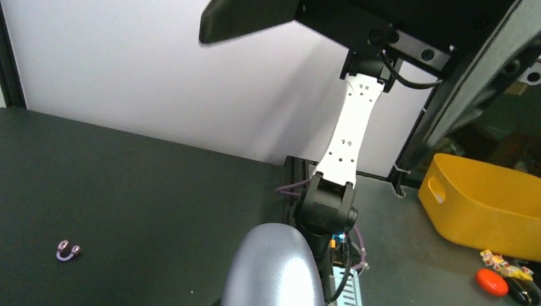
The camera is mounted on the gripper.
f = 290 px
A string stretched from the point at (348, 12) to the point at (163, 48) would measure 59 cm.
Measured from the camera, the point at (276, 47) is 62 cm away.
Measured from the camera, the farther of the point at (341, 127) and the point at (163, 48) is the point at (163, 48).
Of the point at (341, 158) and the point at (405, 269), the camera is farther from the point at (405, 269).
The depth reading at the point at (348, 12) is 15 cm.
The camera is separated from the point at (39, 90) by 72 cm.
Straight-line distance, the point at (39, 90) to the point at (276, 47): 61 cm.
